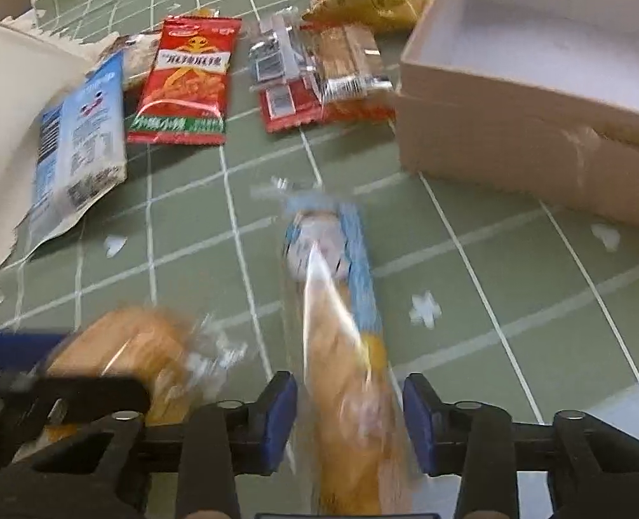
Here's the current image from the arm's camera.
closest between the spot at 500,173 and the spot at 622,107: The spot at 622,107.
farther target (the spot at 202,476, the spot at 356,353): The spot at 356,353.
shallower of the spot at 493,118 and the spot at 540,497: The spot at 540,497.
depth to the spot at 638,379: 0.166 meters.
